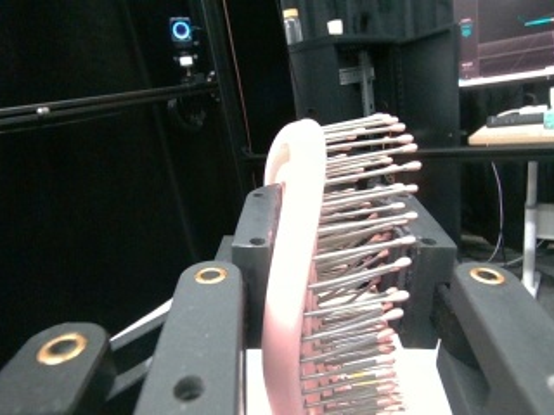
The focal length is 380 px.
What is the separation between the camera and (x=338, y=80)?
156.9cm

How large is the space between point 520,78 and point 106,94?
1.428 metres

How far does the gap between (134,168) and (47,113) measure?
13.39 inches

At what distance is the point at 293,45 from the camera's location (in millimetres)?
1532

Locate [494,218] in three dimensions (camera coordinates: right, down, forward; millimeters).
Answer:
(987, 51, 1649)

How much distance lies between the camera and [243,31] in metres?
1.423

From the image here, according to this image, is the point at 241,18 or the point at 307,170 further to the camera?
the point at 241,18

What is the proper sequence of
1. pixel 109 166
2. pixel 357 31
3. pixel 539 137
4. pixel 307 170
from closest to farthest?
1. pixel 307 170
2. pixel 539 137
3. pixel 109 166
4. pixel 357 31

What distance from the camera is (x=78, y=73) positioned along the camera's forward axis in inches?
45.76

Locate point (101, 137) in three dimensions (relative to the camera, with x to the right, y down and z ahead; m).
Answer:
(-0.561, -0.225, 1.233)

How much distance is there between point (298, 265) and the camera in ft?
0.246

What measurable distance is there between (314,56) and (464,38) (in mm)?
573

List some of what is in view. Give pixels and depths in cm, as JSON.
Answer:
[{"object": "hairbrush", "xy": [298, 260], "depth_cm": 7.5}]

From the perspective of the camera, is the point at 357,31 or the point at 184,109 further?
the point at 357,31

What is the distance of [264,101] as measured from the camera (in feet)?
4.896

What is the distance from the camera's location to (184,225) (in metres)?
1.520

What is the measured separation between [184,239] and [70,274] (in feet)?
1.427

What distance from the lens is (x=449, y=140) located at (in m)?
1.531
